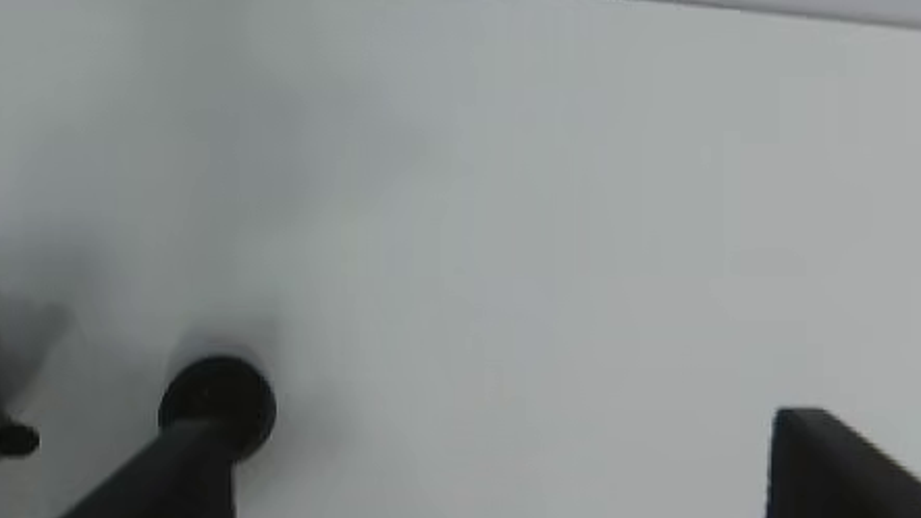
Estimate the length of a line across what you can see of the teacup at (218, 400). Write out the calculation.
Physical size ~ 4.9 cm
Opposite edges: (174, 381), (272, 425)
Size in the image = sqrt((272 - 174)**2 + (425 - 381)**2) = 107 px
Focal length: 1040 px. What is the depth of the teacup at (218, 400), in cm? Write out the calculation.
Depth = focal length * physical size / size in the image = 1040 * 4.9 / 107 = 47.6 cm
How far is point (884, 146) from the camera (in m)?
0.531
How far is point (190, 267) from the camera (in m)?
0.520
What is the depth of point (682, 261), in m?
0.515
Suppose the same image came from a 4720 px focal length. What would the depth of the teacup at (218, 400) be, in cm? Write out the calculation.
Depth = focal length * physical size / size in the image = 4720 * 4.9 / 107 = 216.1 cm
